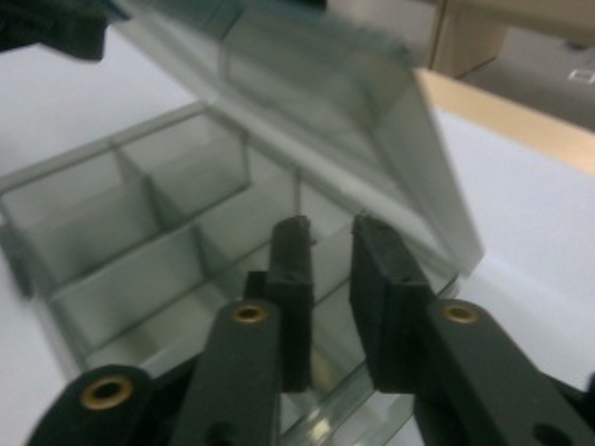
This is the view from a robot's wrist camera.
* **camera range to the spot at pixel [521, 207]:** 24.9 cm
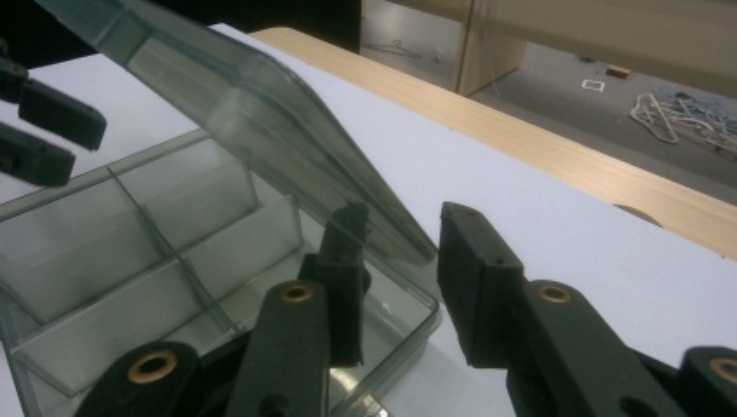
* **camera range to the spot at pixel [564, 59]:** 213.5 cm
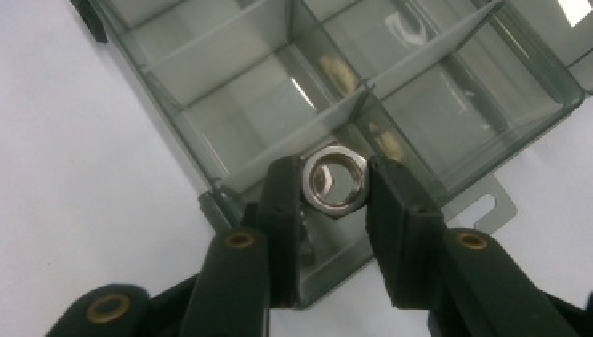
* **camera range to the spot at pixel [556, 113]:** 12.7 cm
